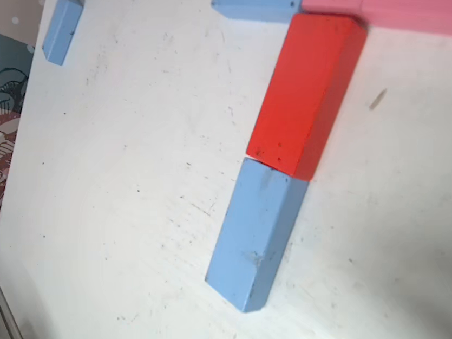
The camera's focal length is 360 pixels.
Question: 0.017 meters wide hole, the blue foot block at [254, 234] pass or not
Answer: no

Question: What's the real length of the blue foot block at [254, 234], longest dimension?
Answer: 0.059 meters

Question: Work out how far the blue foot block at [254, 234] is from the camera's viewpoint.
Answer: 0.161 meters

